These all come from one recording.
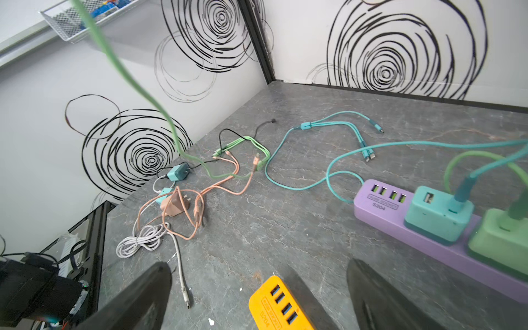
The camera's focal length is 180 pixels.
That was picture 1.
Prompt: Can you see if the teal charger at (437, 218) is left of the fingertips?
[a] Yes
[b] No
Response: b

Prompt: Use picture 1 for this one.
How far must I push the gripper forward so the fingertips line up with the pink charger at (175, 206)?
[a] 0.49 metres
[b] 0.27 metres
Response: b

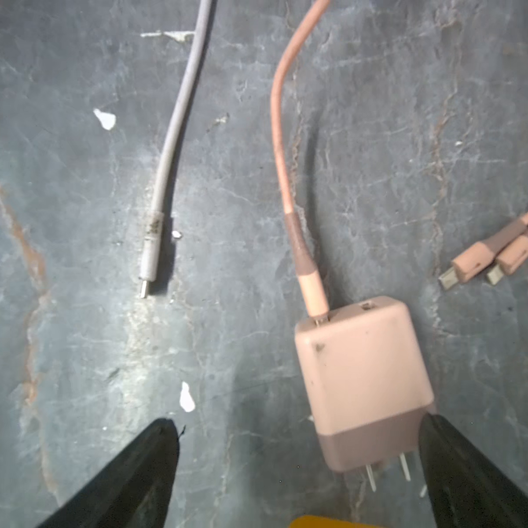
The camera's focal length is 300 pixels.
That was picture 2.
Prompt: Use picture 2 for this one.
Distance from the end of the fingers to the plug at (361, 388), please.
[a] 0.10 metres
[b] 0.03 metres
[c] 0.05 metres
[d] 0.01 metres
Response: b

